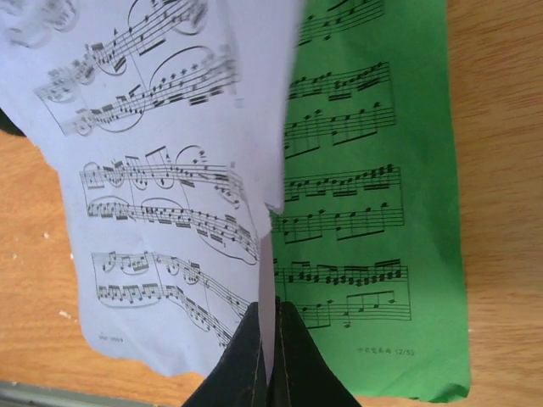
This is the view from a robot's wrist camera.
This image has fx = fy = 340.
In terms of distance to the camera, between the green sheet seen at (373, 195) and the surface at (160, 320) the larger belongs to the surface at (160, 320).
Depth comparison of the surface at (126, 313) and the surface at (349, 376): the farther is the surface at (126, 313).
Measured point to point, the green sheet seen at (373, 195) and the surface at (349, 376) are 82mm apart.
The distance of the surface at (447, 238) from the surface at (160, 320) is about 149mm.
